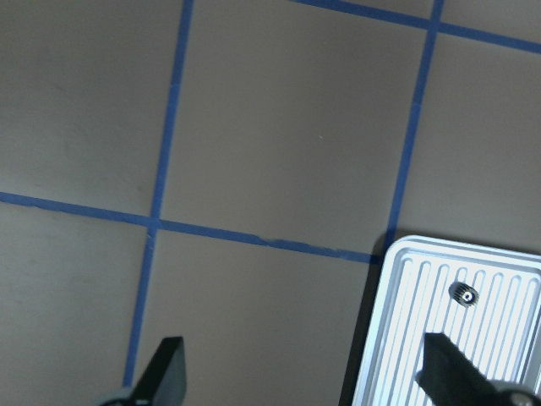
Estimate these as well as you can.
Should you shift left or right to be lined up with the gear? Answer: right
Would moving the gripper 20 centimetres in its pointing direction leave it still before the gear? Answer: yes
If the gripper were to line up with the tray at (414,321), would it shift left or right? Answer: right
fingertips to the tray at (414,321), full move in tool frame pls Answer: right 13.8 centimetres, then down 9.6 centimetres, then forward 24.8 centimetres
